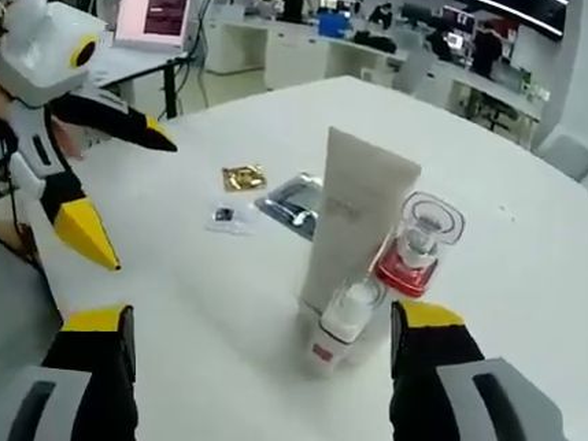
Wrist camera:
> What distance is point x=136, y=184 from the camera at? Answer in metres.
Looks like 0.40 m.
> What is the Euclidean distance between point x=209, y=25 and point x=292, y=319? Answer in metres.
Best guess: 3.84 m.
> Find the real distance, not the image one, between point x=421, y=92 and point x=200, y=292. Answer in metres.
Just about 2.19 m.
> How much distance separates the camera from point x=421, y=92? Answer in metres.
Roughly 1.90 m from the viewpoint.
